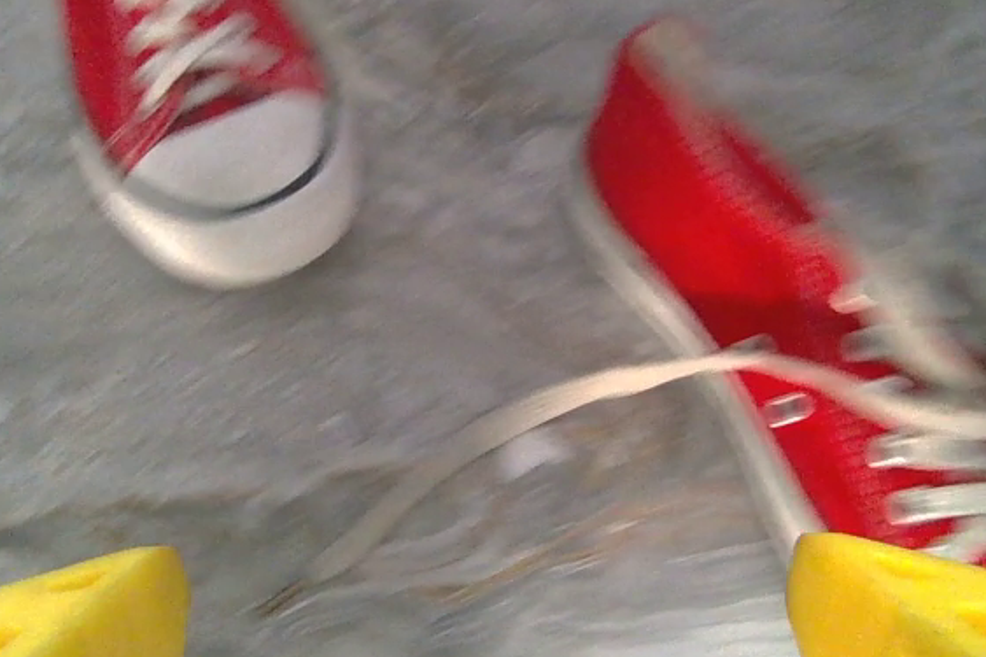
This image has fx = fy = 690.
<question>If the shoe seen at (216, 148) were in the middle of the frame, which direction, right or left, would the camera turn to put the white sole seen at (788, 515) there instead?
A. left
B. right</question>
<answer>B</answer>
<question>To help someone find the white sole, should I tell them to look right of the shoe in the image?
A. no
B. yes</question>
<answer>B</answer>
